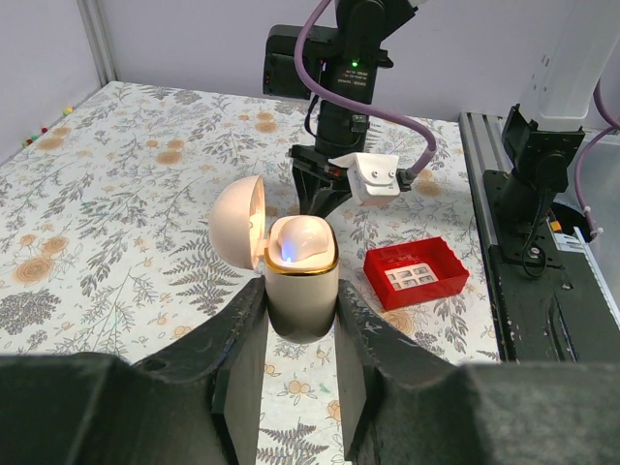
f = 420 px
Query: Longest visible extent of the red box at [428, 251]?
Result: 4.2 inches
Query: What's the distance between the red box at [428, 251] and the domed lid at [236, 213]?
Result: 16.8 inches
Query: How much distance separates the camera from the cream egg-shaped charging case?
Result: 4.7 inches
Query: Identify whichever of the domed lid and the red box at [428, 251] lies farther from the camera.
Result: the red box
